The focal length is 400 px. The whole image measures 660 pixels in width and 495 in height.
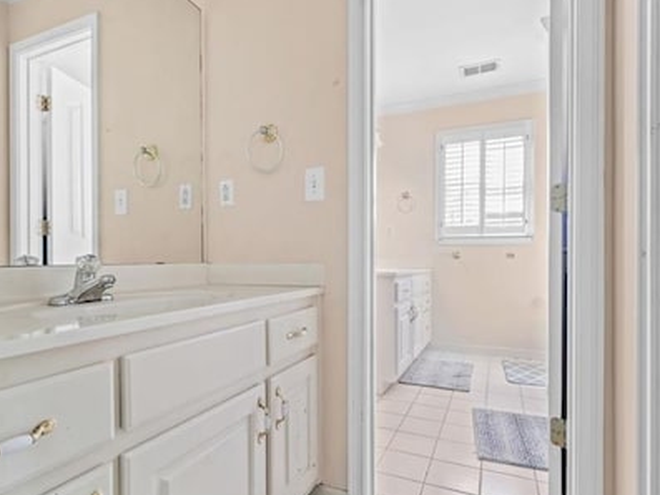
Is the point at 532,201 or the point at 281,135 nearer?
the point at 281,135

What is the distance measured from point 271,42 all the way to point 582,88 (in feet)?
3.59

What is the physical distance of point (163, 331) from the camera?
0.77 metres

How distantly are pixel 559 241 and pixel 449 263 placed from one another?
2.82m

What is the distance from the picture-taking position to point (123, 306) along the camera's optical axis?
1.01 metres

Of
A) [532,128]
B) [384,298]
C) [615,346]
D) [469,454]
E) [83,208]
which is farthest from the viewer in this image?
[532,128]

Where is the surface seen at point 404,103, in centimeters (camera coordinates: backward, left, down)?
(-413, -77, -145)

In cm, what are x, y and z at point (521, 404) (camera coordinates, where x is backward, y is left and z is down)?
(-249, -122, 100)

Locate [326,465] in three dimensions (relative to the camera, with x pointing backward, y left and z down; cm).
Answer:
(-142, 1, 80)

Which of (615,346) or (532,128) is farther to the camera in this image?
(532,128)

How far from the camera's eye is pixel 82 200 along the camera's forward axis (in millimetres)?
1257

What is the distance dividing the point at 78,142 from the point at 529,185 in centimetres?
356

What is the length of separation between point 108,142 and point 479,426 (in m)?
2.20

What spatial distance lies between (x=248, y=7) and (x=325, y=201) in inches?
34.4

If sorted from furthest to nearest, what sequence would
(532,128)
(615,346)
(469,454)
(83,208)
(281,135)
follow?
(532,128), (469,454), (281,135), (83,208), (615,346)

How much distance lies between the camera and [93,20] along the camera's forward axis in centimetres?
131

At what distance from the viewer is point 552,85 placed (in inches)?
50.5

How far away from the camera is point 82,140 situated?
127cm

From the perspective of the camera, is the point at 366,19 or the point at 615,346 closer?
the point at 615,346

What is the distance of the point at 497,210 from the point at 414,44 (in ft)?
5.61

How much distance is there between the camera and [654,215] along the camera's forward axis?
767 mm

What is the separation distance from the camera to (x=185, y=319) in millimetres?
802

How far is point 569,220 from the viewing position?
117 cm
